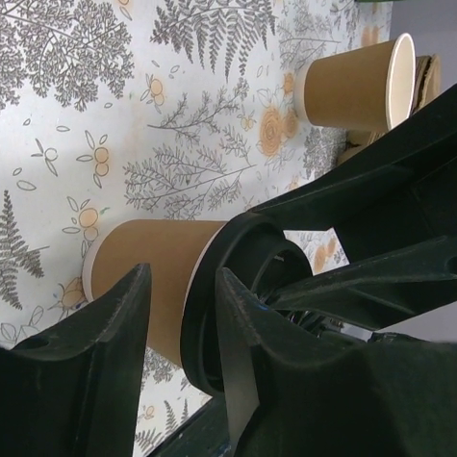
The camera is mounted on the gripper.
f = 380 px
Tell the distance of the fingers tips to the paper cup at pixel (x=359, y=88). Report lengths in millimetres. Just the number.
277

